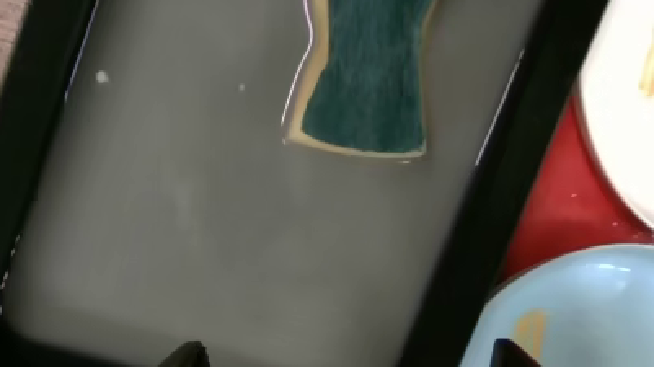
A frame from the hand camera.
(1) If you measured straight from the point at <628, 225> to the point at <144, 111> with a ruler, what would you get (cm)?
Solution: About 22.9cm apart.
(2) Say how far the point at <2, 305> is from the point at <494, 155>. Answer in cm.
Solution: About 21.5cm, straight-line.
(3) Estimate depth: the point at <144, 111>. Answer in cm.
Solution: It's 21.6cm away.
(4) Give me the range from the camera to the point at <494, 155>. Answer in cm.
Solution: The depth is 22.7cm.
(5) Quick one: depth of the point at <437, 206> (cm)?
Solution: The point at <437, 206> sits about 23.6cm away.
